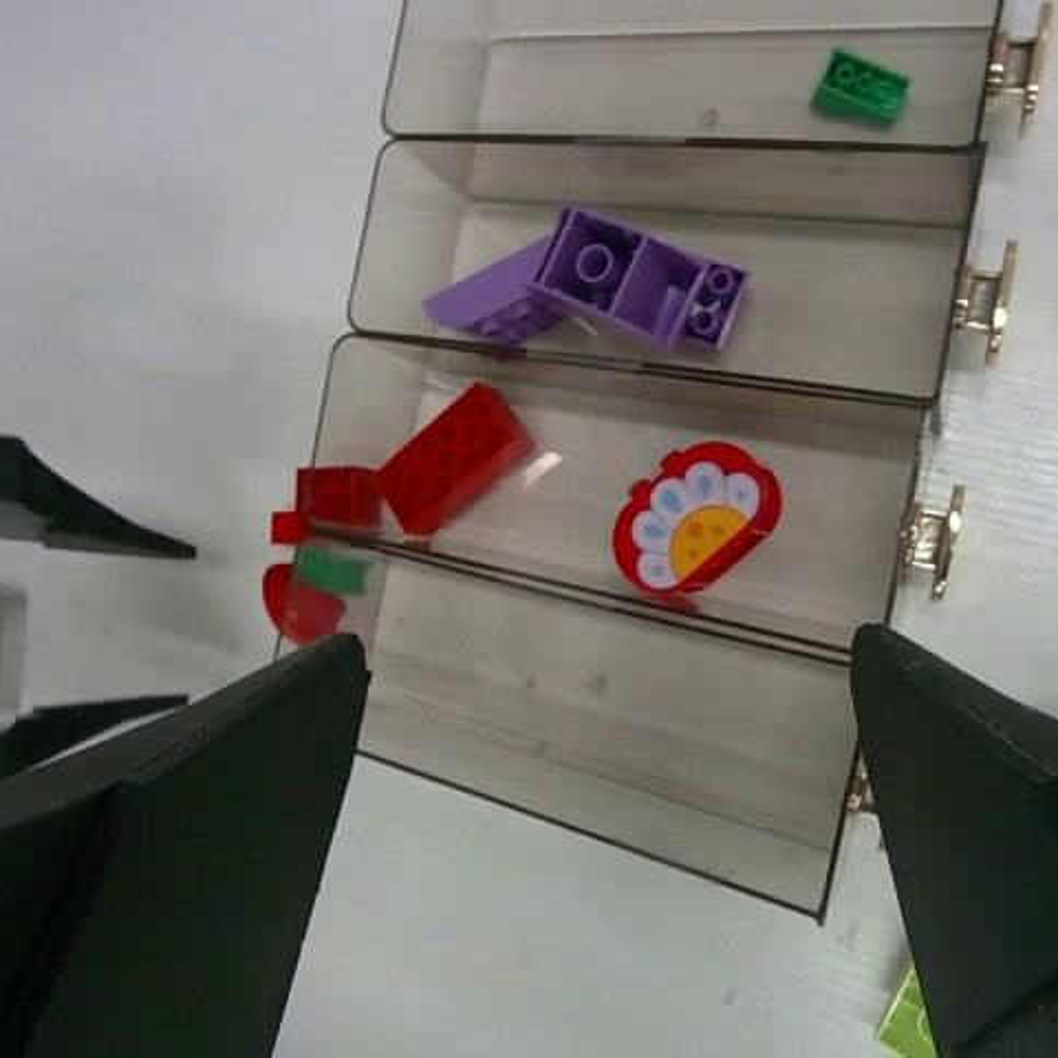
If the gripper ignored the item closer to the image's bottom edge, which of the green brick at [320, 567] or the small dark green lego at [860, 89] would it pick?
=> The small dark green lego.
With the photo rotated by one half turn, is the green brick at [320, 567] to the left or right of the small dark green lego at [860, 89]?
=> Right.
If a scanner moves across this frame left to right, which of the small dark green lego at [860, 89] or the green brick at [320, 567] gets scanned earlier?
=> The green brick.
